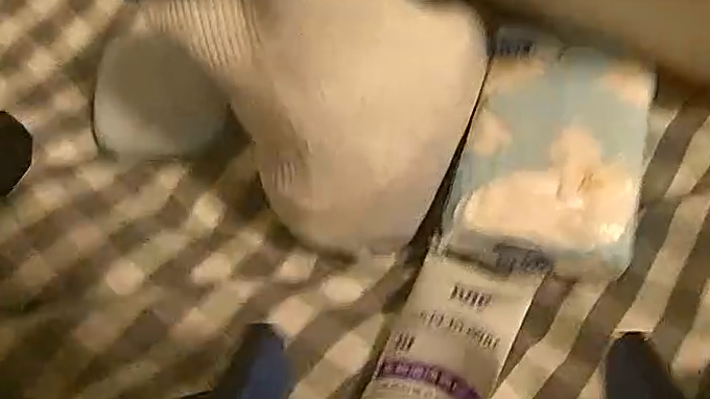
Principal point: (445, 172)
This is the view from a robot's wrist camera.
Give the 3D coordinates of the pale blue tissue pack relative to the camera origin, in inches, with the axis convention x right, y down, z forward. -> (1.1, 0.0, 7.0)
